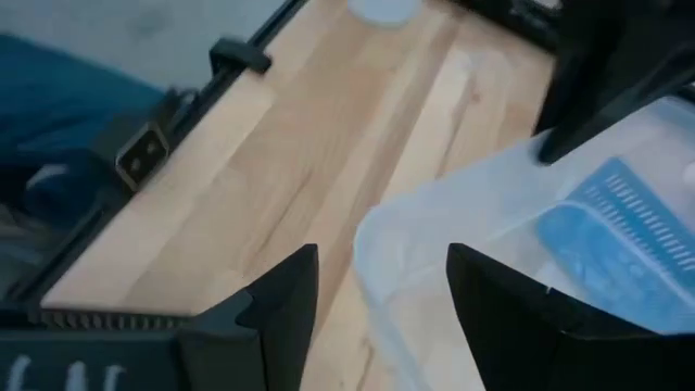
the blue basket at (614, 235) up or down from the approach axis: down
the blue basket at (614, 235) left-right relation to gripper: right
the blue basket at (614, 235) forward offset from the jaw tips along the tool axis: 22 centimeters
